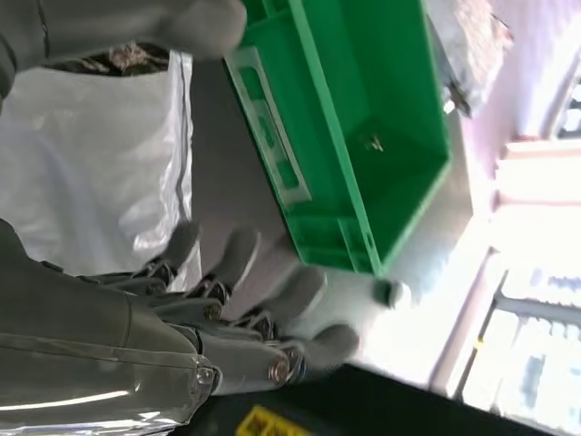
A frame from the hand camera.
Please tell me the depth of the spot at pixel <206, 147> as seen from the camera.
13.9 in

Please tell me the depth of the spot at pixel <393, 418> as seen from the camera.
8.2 in

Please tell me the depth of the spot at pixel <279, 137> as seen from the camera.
15.0 in

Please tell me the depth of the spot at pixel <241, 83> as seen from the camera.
14.2 in

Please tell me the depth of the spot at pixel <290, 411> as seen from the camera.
9.0 in

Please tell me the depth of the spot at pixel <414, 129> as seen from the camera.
23.1 in

